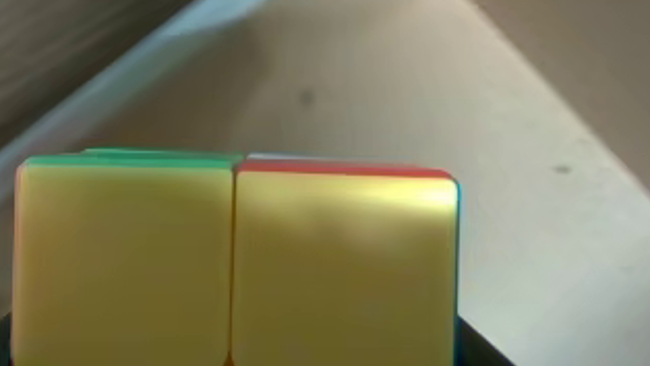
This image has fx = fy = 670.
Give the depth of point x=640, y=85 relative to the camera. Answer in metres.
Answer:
0.172 m
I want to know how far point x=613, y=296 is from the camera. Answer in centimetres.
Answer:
21.0 cm
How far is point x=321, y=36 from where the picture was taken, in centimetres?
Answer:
18.9 cm
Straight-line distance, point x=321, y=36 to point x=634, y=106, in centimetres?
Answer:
8.1 cm
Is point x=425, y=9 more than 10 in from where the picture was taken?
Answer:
No
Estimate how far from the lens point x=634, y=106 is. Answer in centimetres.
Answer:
18.2 cm
